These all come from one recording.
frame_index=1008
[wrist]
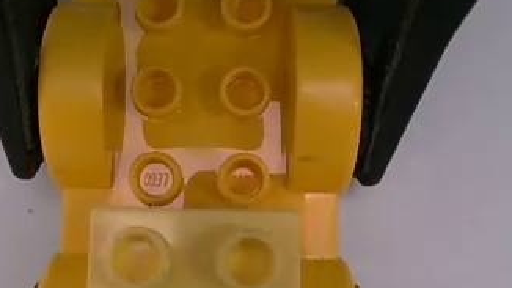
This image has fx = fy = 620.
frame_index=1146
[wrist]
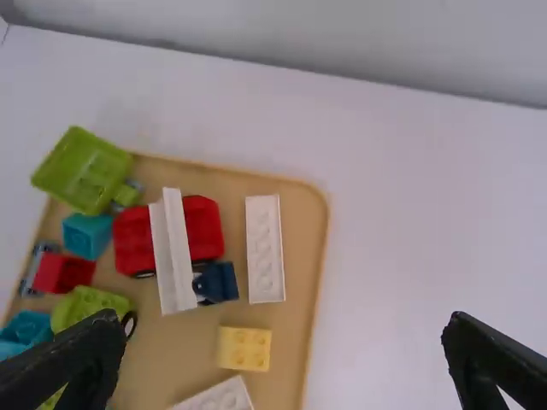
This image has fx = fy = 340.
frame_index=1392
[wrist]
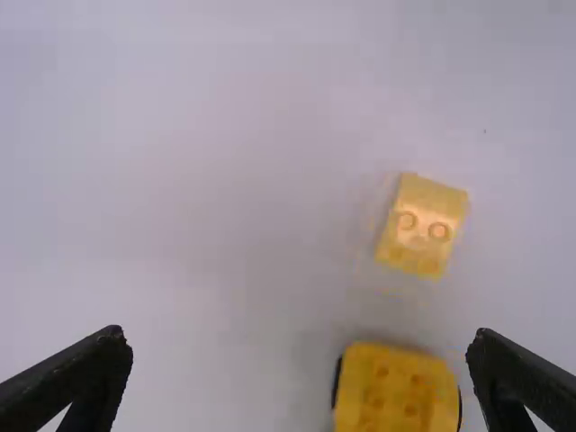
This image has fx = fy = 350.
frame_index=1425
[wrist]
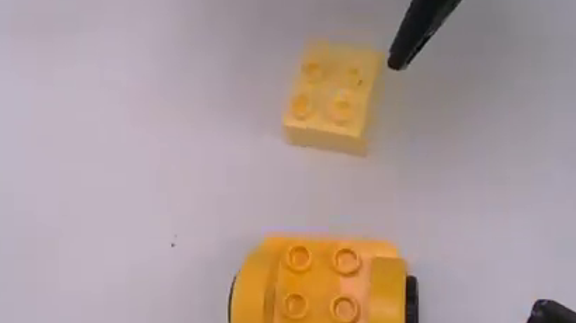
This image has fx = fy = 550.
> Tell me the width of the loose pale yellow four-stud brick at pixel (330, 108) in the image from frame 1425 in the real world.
In reality, the loose pale yellow four-stud brick at pixel (330, 108) in the image from frame 1425 is 3.2 centimeters wide.
